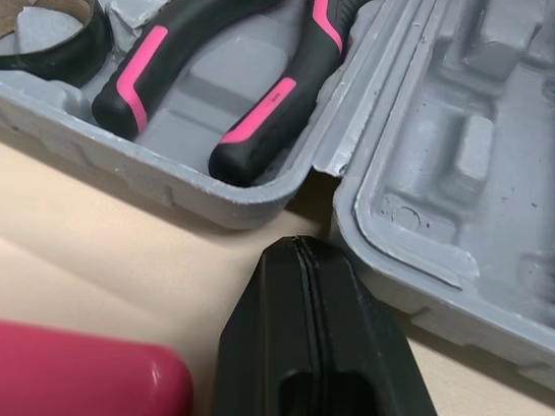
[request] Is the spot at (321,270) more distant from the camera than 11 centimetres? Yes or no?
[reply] No.
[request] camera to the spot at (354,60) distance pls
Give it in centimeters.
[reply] 10.6 centimetres.
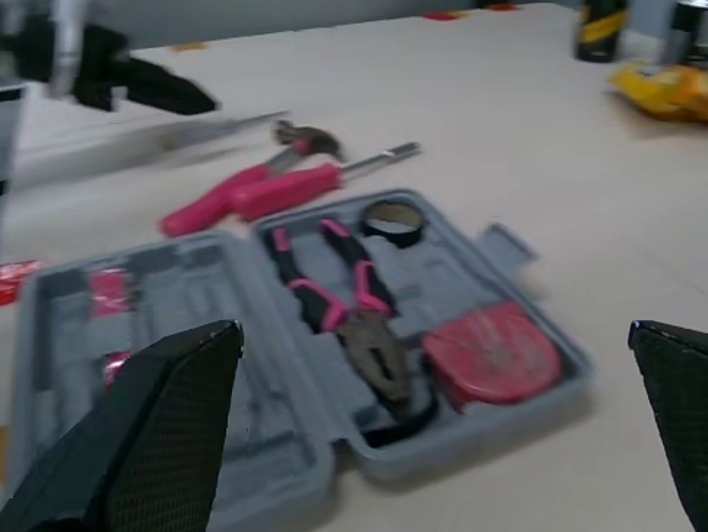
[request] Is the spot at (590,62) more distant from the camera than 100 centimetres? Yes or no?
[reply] No.
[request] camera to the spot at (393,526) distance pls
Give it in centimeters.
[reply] 21.8 centimetres.
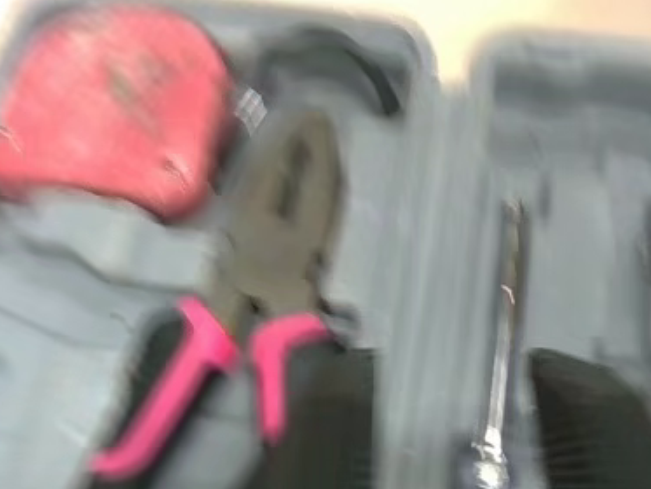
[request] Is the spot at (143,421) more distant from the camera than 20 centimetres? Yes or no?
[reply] No.
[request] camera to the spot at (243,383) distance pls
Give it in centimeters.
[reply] 15.6 centimetres.
